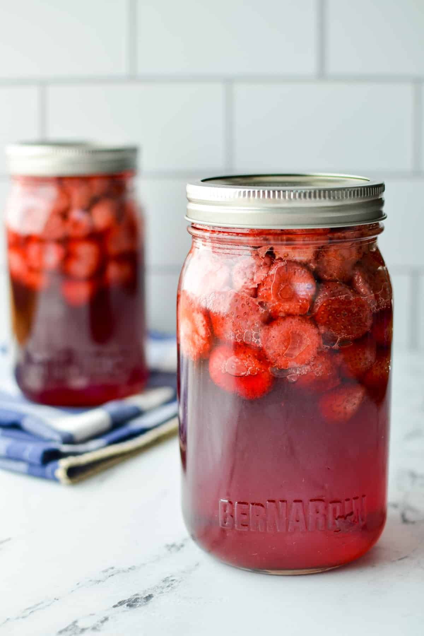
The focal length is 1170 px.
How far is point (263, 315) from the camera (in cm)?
52.8
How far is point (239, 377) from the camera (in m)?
0.539
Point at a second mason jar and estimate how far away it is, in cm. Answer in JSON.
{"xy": [285, 369], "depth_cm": 53.1}
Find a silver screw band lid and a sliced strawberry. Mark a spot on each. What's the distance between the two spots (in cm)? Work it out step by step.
Silver screw band lid: pixel (284, 201), depth ≈ 51.7 cm
Sliced strawberry: pixel (193, 328), depth ≈ 55.4 cm
Difference across the image ≈ 7.0 cm
Depth difference = 55.4 − 51.7 = 3.7 cm
Total distance = √(difference across the image² + depth difference²) = √(7.0² + 3.7²) = 7.9 cm
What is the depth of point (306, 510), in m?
0.547
